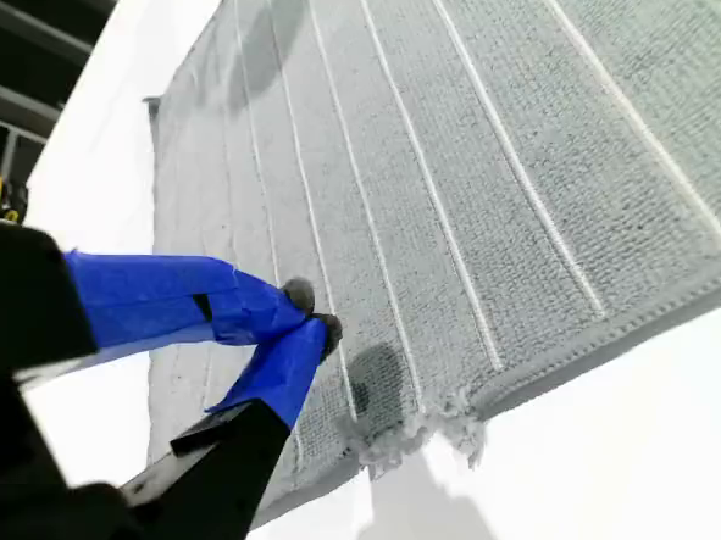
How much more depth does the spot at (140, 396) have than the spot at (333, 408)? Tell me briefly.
111 millimetres farther.
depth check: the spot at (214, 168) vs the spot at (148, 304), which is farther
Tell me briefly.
The spot at (214, 168), it's more distant.
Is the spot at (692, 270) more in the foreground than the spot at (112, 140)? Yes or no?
Yes
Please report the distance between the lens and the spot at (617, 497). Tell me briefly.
It's 102 millimetres away.
